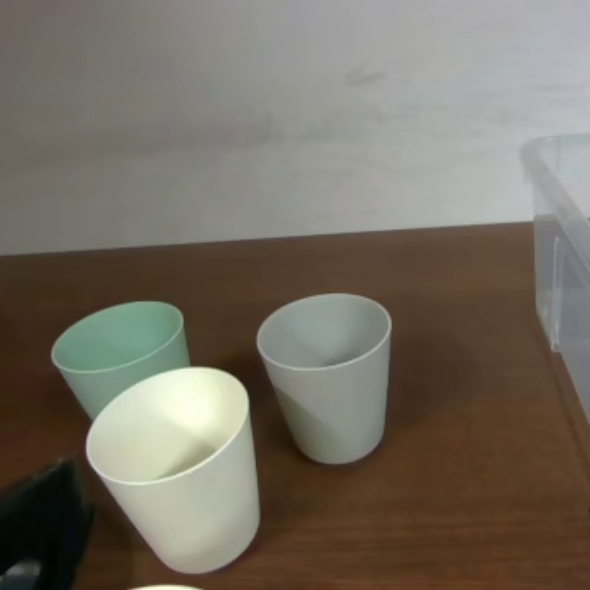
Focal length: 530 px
The side of the gripper that the grey cup at 325,333 is on is the left.
With respect to the fingers, the pale green cup at 122,344 is located on the left.
To be level with the pale green cup at 122,344, the gripper must still advance 237 mm.
The approach-axis offset between the TCP and the grey cup at 325,333 is 228 mm.
